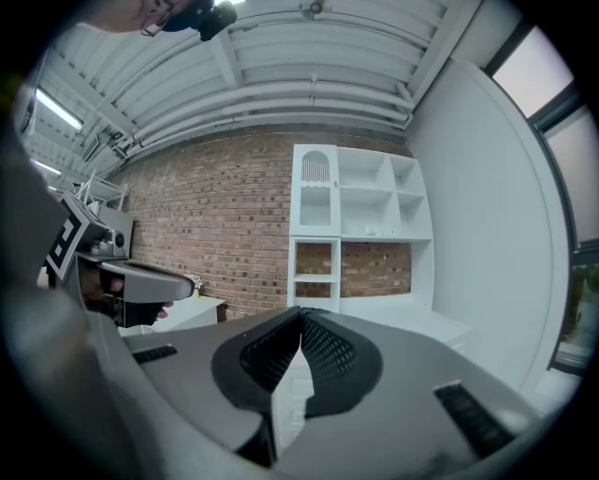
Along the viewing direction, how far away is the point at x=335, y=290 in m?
0.83 meters
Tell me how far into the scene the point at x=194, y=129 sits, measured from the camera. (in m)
1.18 meters
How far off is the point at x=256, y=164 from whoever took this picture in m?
1.24 meters
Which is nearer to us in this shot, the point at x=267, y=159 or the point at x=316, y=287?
the point at x=316, y=287
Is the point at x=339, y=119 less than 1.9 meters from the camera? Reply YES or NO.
YES
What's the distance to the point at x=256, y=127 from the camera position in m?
1.31 meters
